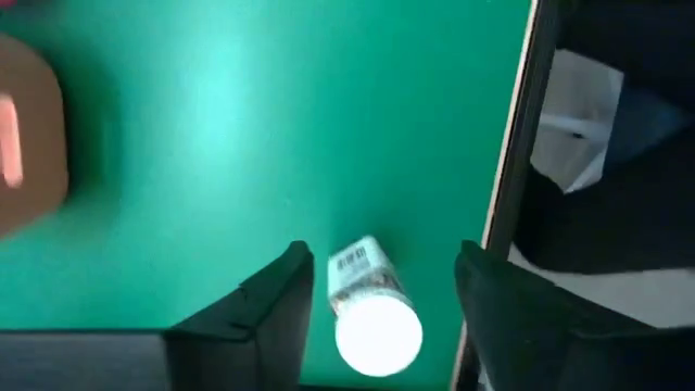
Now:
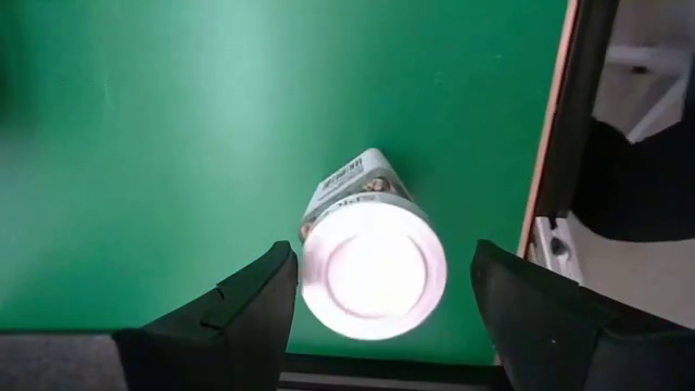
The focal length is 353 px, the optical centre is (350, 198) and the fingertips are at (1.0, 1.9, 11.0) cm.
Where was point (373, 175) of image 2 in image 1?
[378, 273]
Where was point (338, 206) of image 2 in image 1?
[359, 297]
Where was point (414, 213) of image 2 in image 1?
[408, 304]
